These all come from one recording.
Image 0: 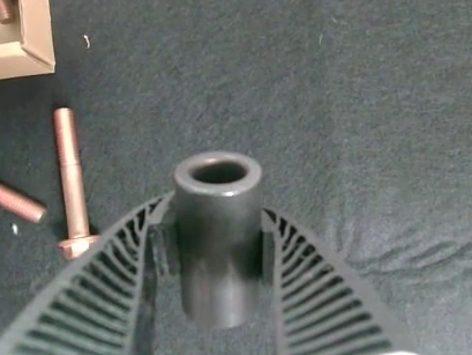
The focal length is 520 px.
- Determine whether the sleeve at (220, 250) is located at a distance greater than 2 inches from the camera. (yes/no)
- yes
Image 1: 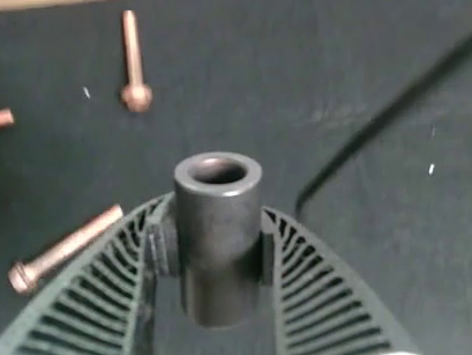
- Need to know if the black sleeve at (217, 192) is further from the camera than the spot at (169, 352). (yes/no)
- no
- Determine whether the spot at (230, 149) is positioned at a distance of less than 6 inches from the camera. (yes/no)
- no
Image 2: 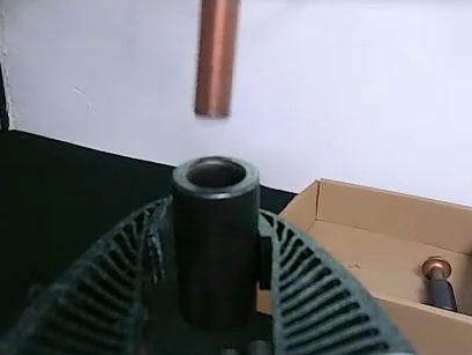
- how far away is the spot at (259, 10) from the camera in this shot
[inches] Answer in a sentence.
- Measured from the camera, the spot at (259, 10) is 20.2 inches away.
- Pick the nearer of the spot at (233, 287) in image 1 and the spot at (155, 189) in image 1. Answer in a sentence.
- The nearer to the camera, of the spot at (233, 287) in image 1 and the spot at (155, 189) in image 1, is the spot at (233, 287) in image 1.
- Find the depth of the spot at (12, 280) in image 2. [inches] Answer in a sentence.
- The z-distance from the camera to the spot at (12, 280) in image 2 is 16.5 inches.
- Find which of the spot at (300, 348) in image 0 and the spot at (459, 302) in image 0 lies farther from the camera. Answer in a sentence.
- Between the spot at (459, 302) in image 0 and the spot at (300, 348) in image 0, the one that lies farther from the camera is the spot at (459, 302) in image 0.
